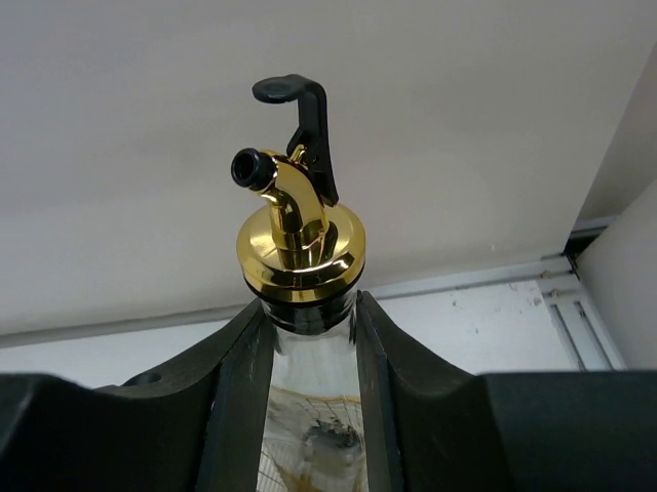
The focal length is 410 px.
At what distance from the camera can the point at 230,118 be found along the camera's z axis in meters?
0.366

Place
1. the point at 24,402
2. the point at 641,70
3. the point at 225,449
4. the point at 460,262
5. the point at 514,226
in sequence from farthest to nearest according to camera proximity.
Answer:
1. the point at 460,262
2. the point at 514,226
3. the point at 641,70
4. the point at 225,449
5. the point at 24,402

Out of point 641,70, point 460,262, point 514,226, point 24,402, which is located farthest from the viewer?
point 460,262

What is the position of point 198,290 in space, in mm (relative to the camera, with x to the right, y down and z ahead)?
(-185, 58, 568)

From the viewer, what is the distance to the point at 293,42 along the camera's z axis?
318 mm

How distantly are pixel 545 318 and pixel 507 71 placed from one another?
30.8 centimetres

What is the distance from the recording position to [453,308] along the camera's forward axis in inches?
20.90

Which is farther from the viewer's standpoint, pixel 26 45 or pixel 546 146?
pixel 546 146

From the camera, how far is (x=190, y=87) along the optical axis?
1.114 ft

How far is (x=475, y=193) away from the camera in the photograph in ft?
1.515

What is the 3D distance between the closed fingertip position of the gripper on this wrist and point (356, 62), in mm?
255

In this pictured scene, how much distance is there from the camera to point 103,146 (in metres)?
0.377

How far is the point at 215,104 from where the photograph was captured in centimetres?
35.3

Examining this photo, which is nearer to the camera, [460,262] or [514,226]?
[514,226]

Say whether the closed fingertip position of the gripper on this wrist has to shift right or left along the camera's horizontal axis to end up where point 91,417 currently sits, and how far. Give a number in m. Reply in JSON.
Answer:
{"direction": "left", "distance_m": 0.020}

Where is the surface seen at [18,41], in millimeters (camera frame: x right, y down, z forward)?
(-234, -156, 302)

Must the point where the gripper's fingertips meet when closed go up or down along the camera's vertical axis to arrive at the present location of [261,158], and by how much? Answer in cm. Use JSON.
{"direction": "up", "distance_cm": 3.8}

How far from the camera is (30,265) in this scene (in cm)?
50.1

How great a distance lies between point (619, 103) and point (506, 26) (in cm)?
15.4

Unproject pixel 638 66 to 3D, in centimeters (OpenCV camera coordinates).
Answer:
(27.2, -16.2, 35.5)

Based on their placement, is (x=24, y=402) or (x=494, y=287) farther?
(x=494, y=287)

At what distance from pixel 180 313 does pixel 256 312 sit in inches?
20.50

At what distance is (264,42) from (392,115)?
0.130 meters

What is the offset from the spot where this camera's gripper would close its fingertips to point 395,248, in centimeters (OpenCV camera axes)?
(9.0, -2.0, 37.8)

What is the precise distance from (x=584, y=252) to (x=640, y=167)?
0.481ft

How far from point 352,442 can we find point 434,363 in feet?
0.297

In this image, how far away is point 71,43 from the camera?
305 mm
